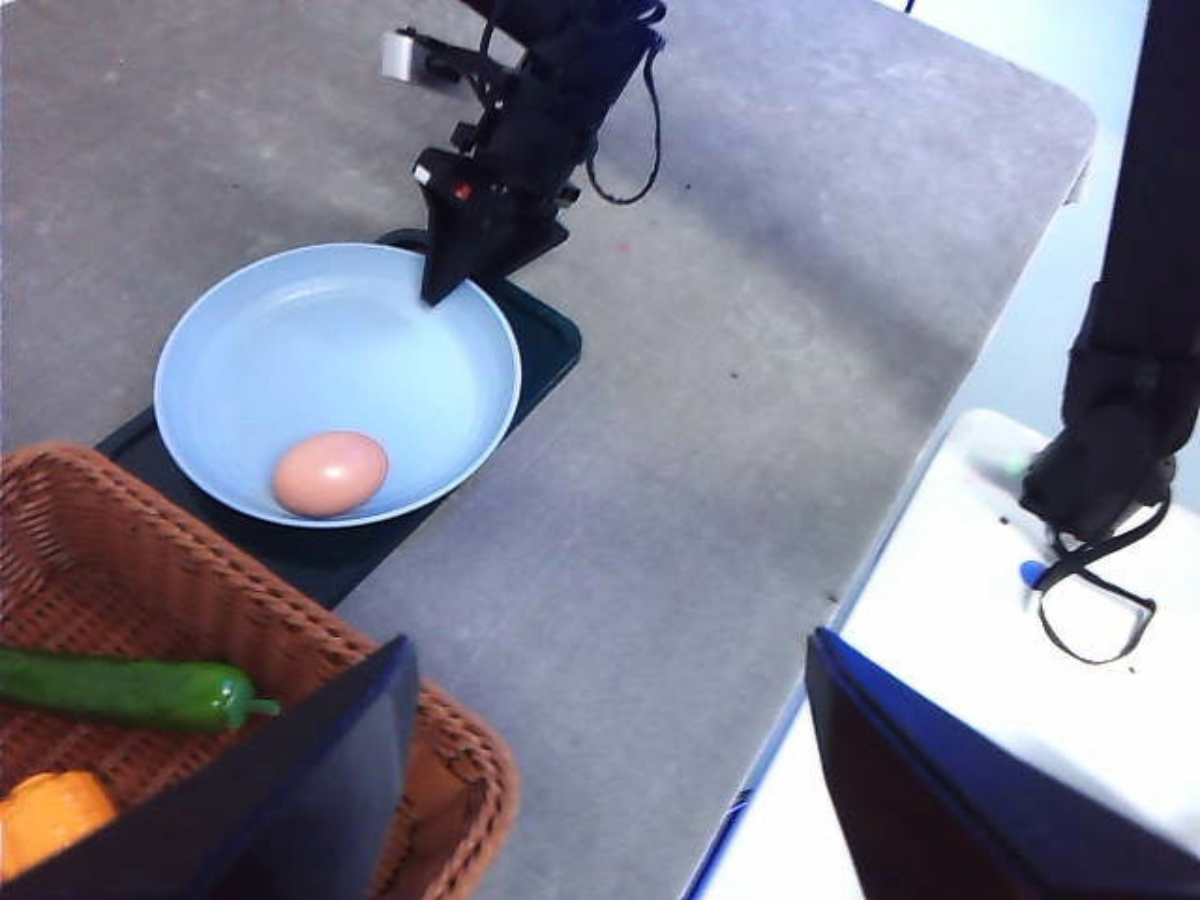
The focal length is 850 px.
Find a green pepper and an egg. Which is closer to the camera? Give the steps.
Green pepper: at (105, 689), depth ≈ 37.5 cm
Egg: at (334, 469), depth ≈ 45.3 cm
Comparison: 37.5 < 45.3
Closer: green pepper
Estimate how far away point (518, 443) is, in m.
0.52
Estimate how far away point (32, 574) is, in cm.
42.2
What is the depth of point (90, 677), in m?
0.38
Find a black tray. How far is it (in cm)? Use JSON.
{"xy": [323, 561], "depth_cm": 46.0}
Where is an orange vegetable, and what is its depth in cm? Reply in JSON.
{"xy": [51, 810], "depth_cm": 32.6}
